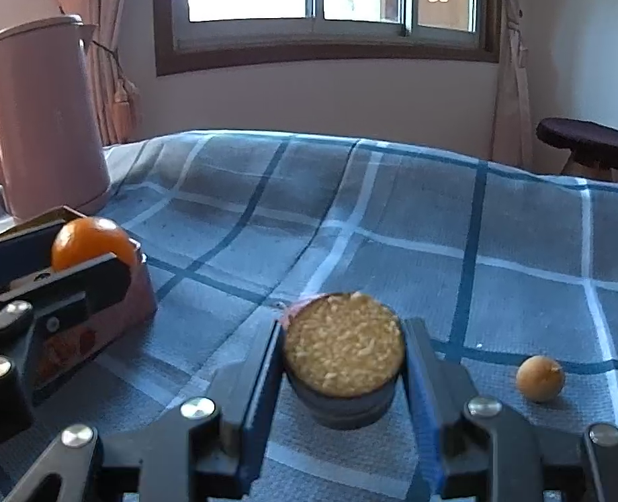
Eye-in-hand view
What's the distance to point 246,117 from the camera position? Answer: 130.1 cm
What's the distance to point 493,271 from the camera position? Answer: 29.9 cm
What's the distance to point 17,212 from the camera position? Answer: 39.1 cm
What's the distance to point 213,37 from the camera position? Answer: 116.8 cm
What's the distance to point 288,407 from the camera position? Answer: 20.3 cm
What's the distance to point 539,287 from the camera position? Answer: 27.9 cm
